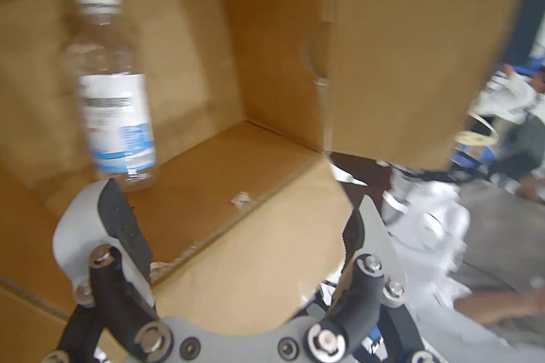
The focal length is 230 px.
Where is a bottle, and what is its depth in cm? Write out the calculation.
Pixel: (109, 84)
Opposite edges: (77, 96), (144, 79)
Size in the image = √((144 - 77)² + (96 - 79)²) = 69 px
Real size ≈ 6.1 cm
Distance = focal length · real size / size in the image = 230 · 6.1 / 69 = 20.3 cm
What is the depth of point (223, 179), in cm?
28.0
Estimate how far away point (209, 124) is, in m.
0.343
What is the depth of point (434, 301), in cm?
47.0
